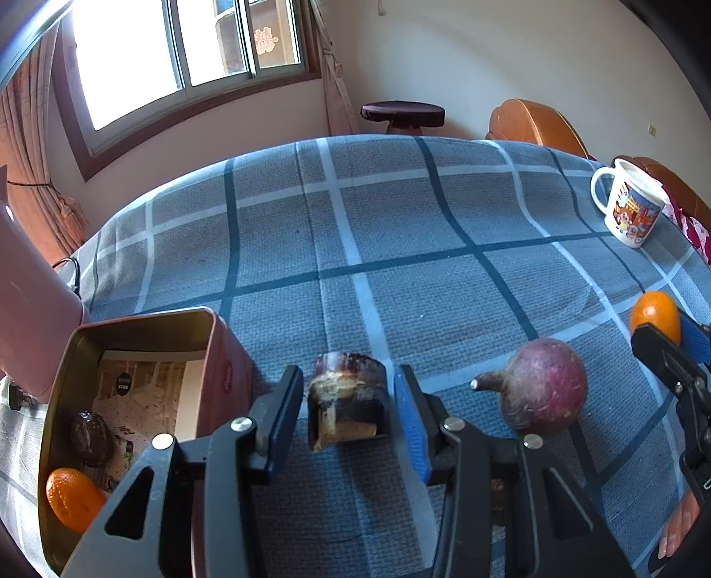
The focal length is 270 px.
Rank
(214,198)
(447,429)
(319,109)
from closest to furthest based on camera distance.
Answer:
1. (447,429)
2. (214,198)
3. (319,109)

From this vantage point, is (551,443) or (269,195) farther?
(269,195)

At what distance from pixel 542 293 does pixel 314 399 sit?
0.19 meters

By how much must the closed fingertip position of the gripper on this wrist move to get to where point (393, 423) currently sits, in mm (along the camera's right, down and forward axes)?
(24, 28, 1)

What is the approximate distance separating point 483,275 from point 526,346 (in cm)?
9.5

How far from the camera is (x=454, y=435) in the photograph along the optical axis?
2.82 inches

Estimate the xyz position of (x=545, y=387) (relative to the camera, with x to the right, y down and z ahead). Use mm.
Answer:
(85, 36, 90)

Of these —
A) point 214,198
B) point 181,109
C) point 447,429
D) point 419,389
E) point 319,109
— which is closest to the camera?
point 447,429

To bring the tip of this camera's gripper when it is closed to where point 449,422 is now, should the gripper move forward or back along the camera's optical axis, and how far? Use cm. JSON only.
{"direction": "back", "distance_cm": 5.3}

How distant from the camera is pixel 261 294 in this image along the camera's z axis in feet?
0.66

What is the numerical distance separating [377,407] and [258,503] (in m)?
0.08

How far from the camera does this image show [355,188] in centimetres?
25.0

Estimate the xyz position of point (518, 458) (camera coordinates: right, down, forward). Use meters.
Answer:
(0.052, 0.047, 0.060)

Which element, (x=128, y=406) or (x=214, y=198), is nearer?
(x=128, y=406)

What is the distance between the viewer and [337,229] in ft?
0.80

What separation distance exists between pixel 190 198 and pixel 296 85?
1797 mm

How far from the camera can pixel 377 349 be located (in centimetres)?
16.2

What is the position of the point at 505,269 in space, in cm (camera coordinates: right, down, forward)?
(12.9, -2.8, 19.6)

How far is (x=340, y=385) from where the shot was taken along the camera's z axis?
113 mm

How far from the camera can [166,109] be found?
0.75 meters

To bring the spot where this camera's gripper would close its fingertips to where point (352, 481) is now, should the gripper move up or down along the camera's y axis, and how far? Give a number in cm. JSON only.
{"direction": "down", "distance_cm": 5.3}

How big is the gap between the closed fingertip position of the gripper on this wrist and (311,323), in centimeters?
5.7

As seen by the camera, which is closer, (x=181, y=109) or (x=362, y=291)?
(x=362, y=291)

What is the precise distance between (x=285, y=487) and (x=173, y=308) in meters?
0.18

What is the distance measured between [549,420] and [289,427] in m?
0.11

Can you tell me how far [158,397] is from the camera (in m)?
0.14

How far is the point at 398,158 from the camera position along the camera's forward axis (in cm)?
24.9
